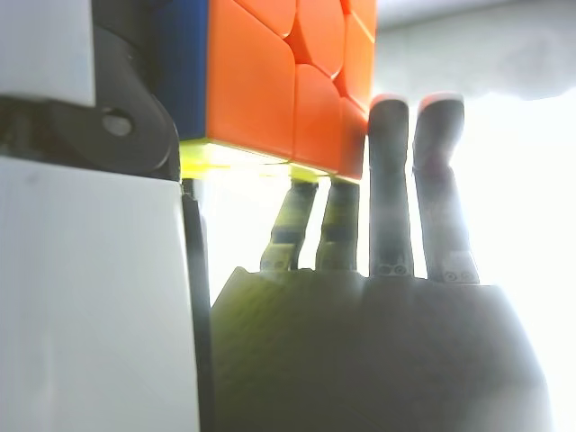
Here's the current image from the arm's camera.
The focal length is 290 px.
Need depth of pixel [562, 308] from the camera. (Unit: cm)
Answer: 34.2
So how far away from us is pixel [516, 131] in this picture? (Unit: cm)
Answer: 33.8
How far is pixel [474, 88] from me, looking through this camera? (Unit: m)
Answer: 0.351
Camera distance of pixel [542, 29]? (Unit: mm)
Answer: 305
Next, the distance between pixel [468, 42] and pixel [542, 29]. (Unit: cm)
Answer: 7.6
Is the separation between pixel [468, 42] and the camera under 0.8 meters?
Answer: Yes
